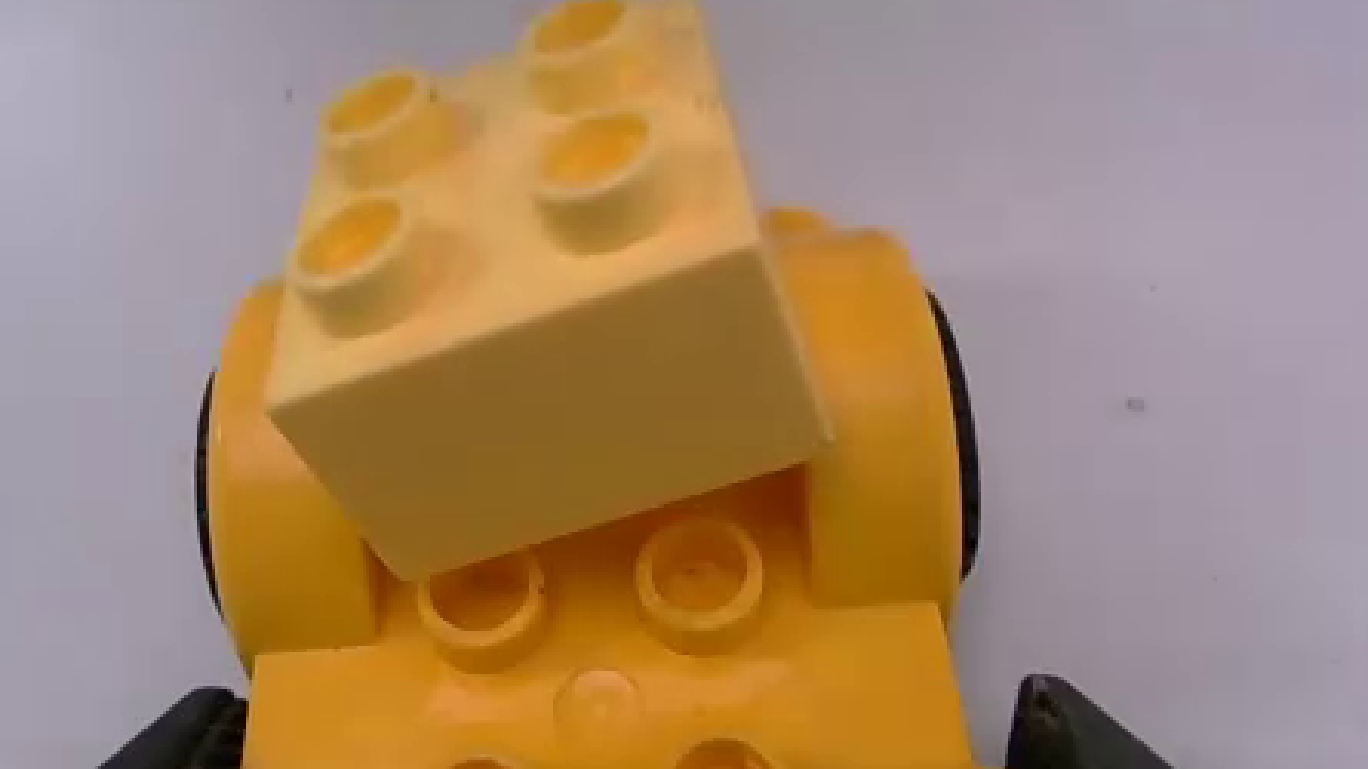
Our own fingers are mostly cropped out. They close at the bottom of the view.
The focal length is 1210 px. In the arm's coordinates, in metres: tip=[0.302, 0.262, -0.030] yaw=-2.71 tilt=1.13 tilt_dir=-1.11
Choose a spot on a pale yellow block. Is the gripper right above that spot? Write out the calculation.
Pale yellow block: at (554, 367)
Where the gripper would land: (627, 755)
Error right in the image ≈ -0.001 m
Error up in the image ≈ 0.012 m
Image right, in the arm's axes = (cos(yaw), sin(yaw)) = (cos(-2.71), sin(-2.71)) = (-0.908, -0.418)
Image up, in the arm's axes = (-sin(yaw), cos(yaw)) = (0.418, -0.908)
Move = error right × image right + error up × image up = -0.001 × (-0.908, -0.418) + 0.012 × (0.418, -0.908) = (0.006, -0.010) m
New position = tip + move = (0.302, 0.262) + (0.006, -0.010) = (0.308, 0.252) m
Distance to move = √(0.006² + (-0.010)²) = 0.012 m
Lined up (within 0.02 m)? 0.012 < 0.02, so yes
